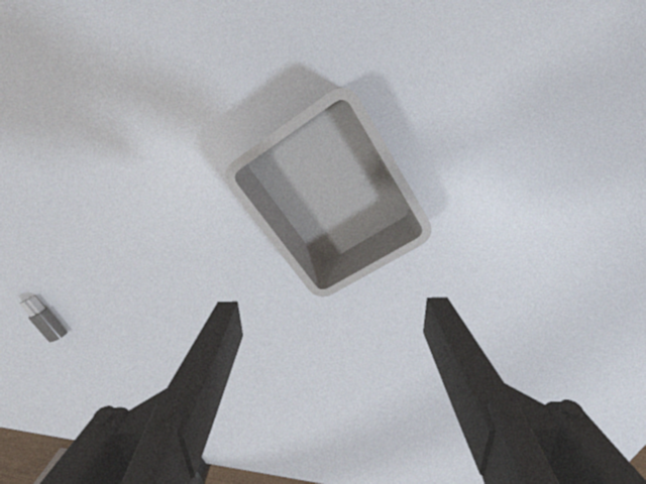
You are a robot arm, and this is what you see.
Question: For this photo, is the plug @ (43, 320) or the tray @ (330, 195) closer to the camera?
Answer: the tray

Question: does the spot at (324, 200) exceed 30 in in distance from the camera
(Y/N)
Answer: N

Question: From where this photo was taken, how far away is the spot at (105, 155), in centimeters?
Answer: approx. 26.5 cm

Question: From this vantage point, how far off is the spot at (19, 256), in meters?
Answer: approx. 0.301 m

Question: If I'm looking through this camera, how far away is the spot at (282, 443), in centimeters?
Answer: approx. 39.4 cm

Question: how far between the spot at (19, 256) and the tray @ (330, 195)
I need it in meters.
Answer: approx. 0.280 m

